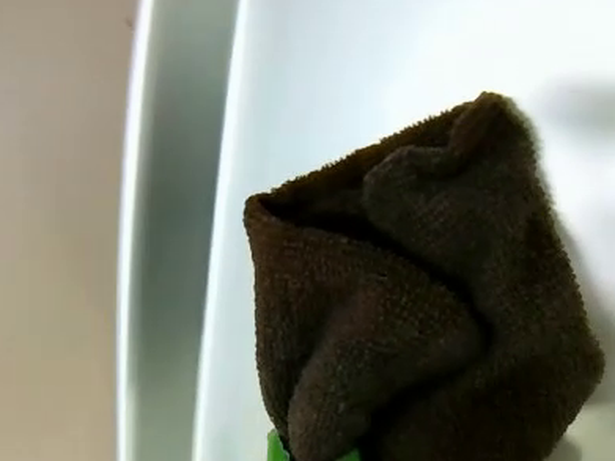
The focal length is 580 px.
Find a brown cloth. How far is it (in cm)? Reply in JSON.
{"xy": [427, 340], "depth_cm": 11.9}
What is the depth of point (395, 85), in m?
0.14
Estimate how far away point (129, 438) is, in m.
0.18
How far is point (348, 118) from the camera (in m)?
0.15
